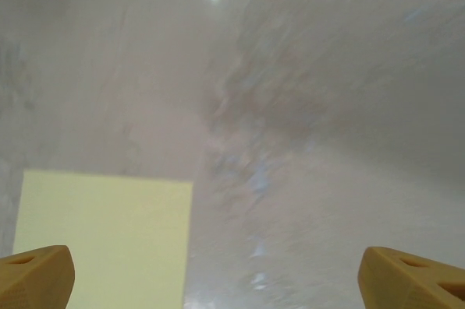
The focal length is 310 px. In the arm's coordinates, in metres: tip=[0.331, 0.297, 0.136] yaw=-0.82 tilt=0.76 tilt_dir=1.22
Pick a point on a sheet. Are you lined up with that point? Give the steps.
Sheet: at (106, 253)
Going straight down, the gripper lands at: (289, 234)
Offset right in the image ≈ -0.154 m
Offset up in the image ≈ -0.021 m
Image right, in the arm's axes = (cos(yaw), sin(yaw)) = (cos(-0.82), sin(-0.82)) = (0.682, -0.731)
Image up, in the arm's axes = (-sin(yaw), cos(yaw)) = (0.731, 0.682)
Move = offset right × image right + offset up × image up = -0.154 × (0.682, -0.731) + (-0.021) × (0.731, 0.682) = (-0.120, 0.098) m
Goal = tip + move = (0.331, 0.297) + (-0.120, 0.098) = (0.211, 0.395) m
Length of the move = √((-0.120)² + 0.098²) = 0.155 m
Lined up (within 0.02 m)? 0.155 ≥ 0.02, so no
